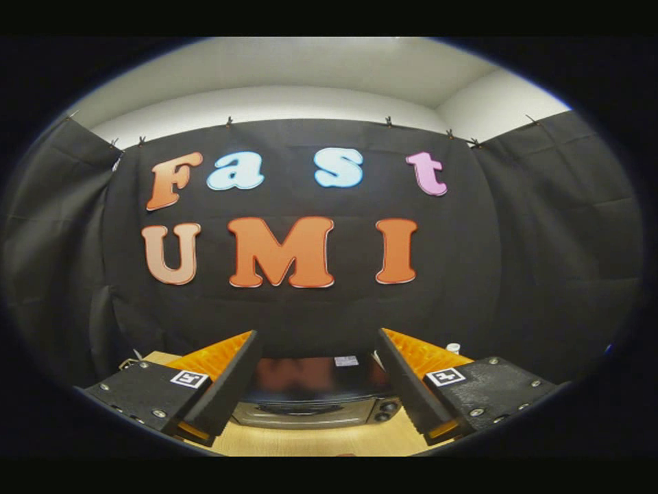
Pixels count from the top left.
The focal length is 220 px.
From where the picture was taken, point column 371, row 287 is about 77 cm away.
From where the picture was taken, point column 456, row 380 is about 6 cm away.
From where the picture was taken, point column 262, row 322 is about 72 cm away.
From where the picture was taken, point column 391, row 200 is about 80 cm away.
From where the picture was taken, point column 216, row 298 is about 71 cm away.
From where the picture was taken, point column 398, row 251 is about 79 cm away.
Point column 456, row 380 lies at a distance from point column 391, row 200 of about 81 cm.
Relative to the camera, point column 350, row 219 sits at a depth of 77 cm.
